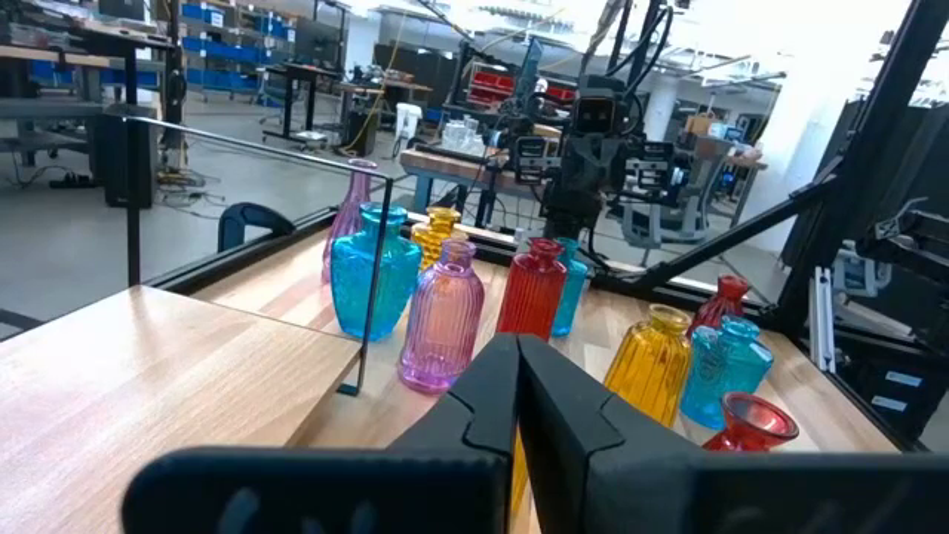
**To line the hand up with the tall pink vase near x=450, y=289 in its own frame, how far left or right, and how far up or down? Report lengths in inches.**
1.3 inches to the left; 3.7 inches down.

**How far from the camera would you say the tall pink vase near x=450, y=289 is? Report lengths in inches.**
Around 15.4 inches.

